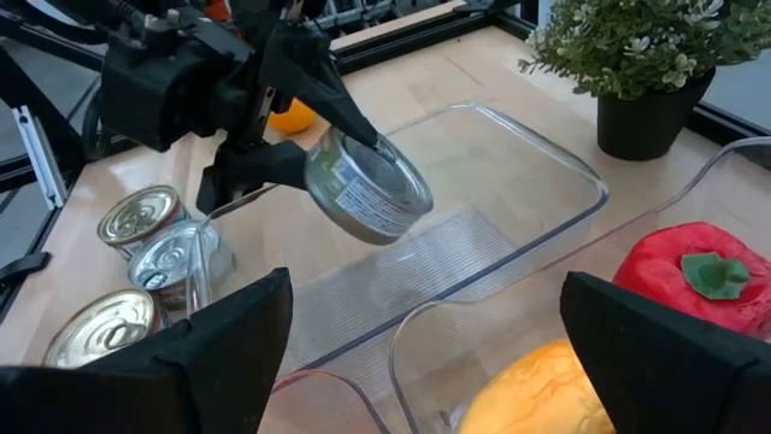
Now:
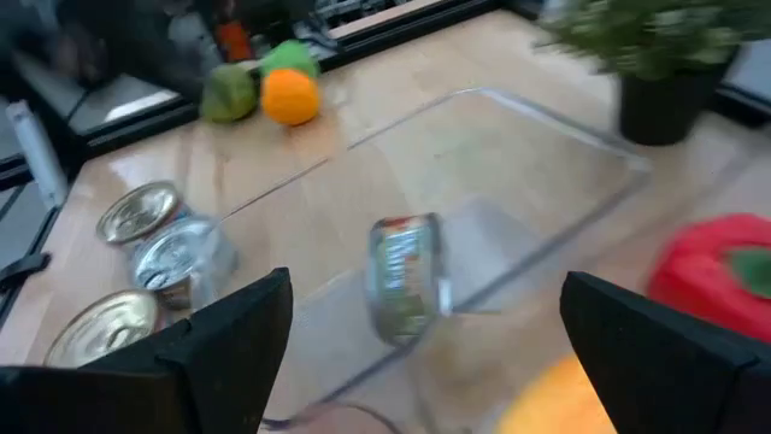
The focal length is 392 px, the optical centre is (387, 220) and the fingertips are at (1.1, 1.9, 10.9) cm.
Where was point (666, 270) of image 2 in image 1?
[629, 271]
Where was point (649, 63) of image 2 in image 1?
[625, 83]
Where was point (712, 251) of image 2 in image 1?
[669, 255]
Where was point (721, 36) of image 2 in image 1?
[688, 62]
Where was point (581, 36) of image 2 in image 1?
[564, 57]
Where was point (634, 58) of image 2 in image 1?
[611, 78]
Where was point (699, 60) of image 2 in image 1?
[670, 83]
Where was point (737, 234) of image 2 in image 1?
[692, 241]
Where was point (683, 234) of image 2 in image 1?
[646, 240]
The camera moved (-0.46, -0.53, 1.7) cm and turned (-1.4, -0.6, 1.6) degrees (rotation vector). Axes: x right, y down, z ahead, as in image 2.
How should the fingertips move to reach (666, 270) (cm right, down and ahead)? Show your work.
Same point in image 1: (629, 271)
Lens distortion: small
With the camera's turn undone = (629, 271) rotated by (1.4, 0.6, -1.6) degrees = (635, 255)
Parallax in x = 635 - 666 = -31 px
Pixels from centre = 635 - 387 = 248 px
Depth = (focal length * move right - pixels from centre * move ahead) / parallax = (392 * (-0.46) - 248 * 1.7) / (-31) = (-180.32 - 421.6) / (-31) = -601.92 / (-31) = 19.4 cm
Right of the camera: about 14.0 cm
Down from the camera: about 2.5 cm
Offset = (right, down, depth) - fingertips = (14.0, 2.5, 19.4) - (1.1, 1.9, 10.9) = (12.9, 0.6, 8.5) cm
If I closed now, would that point be between the fingertips? no
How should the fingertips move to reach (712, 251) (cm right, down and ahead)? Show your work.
Same point in image 1: (669, 255)
Lens distortion: small
With the camera's turn undone = (669, 255) rotated by (1.4, 0.6, -1.6) degrees = (676, 238)
Parallax in x = 676 - 712 = -36 px
Pixels from centre = 676 - 387 = 289 px
Depth = (focal length * move right - pixels from centre * move ahead) / parallax = (392 * (-0.46) - 289 * 1.7) / (-36) = (-180.32 - 491.3) / (-36) = -671.62 / (-36) = 18.7 cm
Right of the camera: about 15.7 cm
Down from the camera: about 1.5 cm
Offset = (right, down, depth) - fingertips = (15.7, 1.5, 18.7) - (1.1, 1.9, 10.9) = (14.6, -0.4, 7.8) cm
If I closed now, would that point be between the fingertips? no
